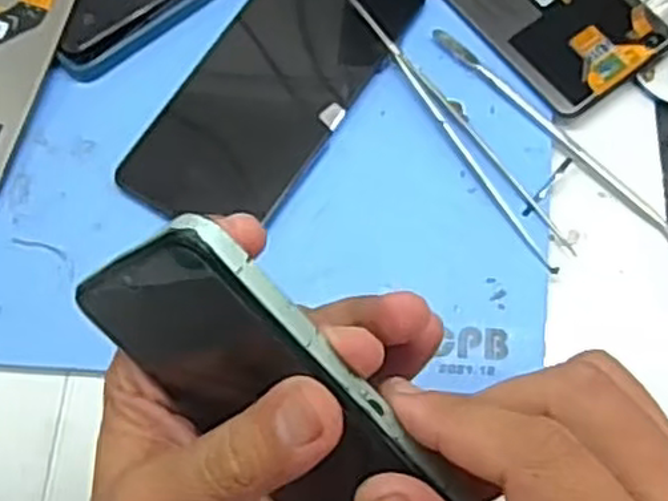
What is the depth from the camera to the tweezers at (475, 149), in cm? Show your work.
Opposite edges: (357, 17), (558, 266)
Actual span parallel to the image plane: about 14.4 cm
Span in the image = sqrt((558 - 357)^2 + (266 - 17)^2) = 320 px
Focal length: about 870 px
Depth = focal length * actual span / span in the image = 870 * 14.4 / 320 = 39.1 cm
